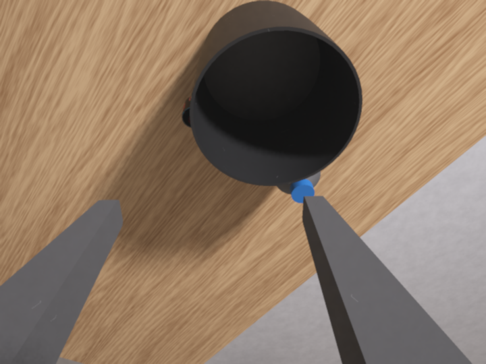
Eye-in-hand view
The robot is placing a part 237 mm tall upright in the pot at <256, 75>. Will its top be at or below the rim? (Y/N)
N
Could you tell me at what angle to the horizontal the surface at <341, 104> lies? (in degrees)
88°
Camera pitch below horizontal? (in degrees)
54°
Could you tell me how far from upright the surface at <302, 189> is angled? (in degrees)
89°
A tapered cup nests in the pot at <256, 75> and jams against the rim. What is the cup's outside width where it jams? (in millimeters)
170 mm
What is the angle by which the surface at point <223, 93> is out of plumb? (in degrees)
90°
